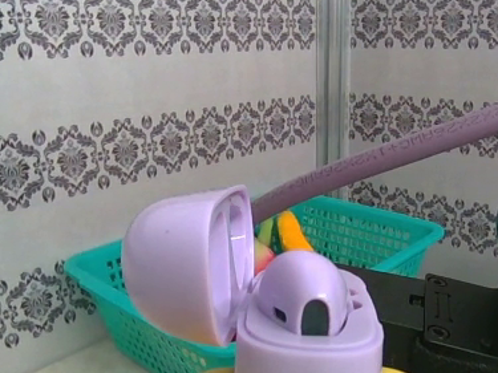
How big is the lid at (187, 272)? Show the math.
Actual size ≈ 2.0 cm
Opposite edges: (187, 195), (187, 340)
Size in pixels = 340 - 195 = 145 px
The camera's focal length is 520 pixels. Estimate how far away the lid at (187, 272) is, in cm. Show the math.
Distance = focal length · actual size / size in pixels = 520 · 2.0 / 145 = 7.2 cm
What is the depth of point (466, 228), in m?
0.713
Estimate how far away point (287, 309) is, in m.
0.068
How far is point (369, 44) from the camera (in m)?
0.738
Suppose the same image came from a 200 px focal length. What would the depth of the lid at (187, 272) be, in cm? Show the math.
Distance = focal length · actual size / size in pixels = 200 · 2.0 / 145 = 2.8 cm
